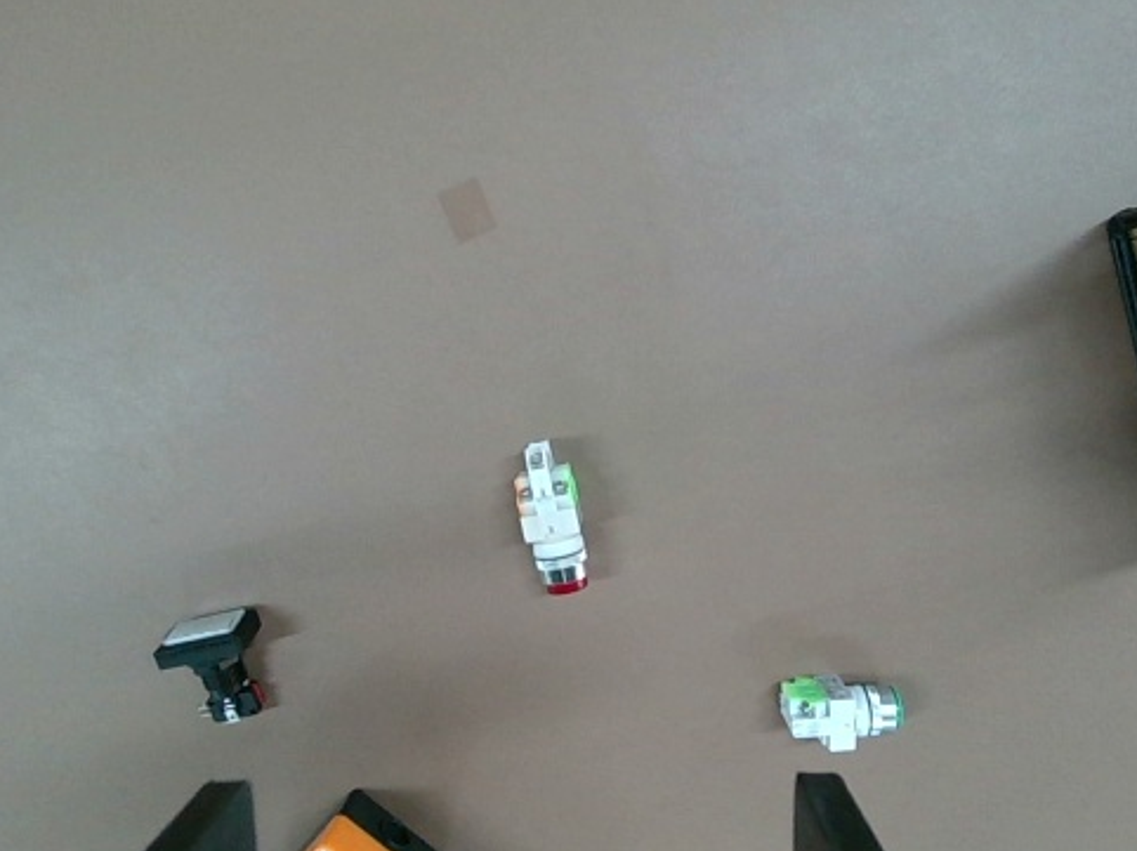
Would the red button at 553,519 have a bigger row number than the white-and-green button at 840,710 in an image array where row 0 is the top? Answer: no
From the camera's view, does putting your hand on the left side of the black button at 215,661 and pushing move the black button at 215,661 toward the white-and-green button at 840,710? Answer: yes
Treating the image as a 2D array with row 0 at the bottom, is the white-and-green button at 840,710 in a higher-numbered row than the red button at 553,519? Answer: no
Does moving the white-and-green button at 840,710 to the image centre require decreasing its x-coordinate? Answer: yes
A vertical partition drawn in the image halfway between the red button at 553,519 and the black button at 215,661 splits the picture in two. Which part holds the red button at 553,519: left or right? Answer: right
